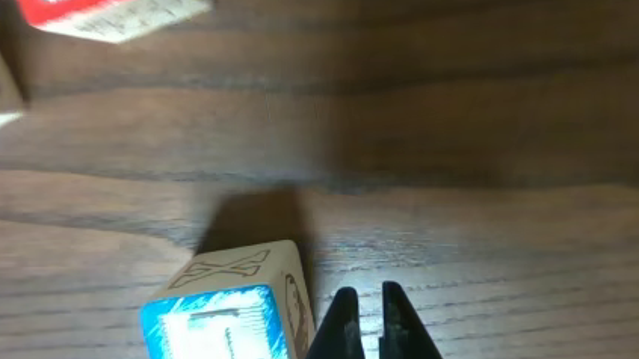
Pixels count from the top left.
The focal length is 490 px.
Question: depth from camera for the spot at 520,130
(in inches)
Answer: 4.8 in

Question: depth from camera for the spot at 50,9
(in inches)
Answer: 3.9 in

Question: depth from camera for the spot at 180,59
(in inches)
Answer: 5.1 in

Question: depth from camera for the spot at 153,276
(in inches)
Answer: 5.5 in

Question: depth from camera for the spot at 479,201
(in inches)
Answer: 5.0 in

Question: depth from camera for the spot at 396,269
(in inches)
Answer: 5.2 in

